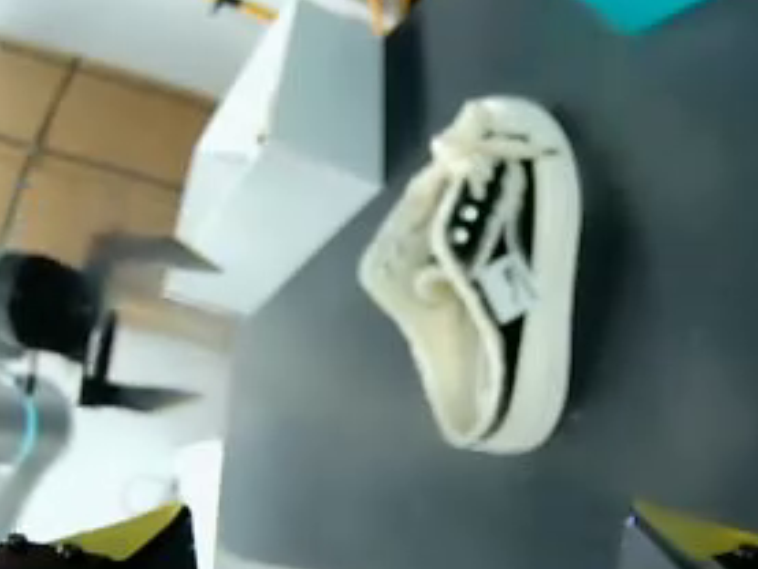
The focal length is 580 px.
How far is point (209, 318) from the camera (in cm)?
159.5
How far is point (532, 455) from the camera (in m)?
0.36
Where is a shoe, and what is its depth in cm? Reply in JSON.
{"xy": [469, 266], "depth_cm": 32.9}
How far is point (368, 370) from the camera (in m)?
0.55
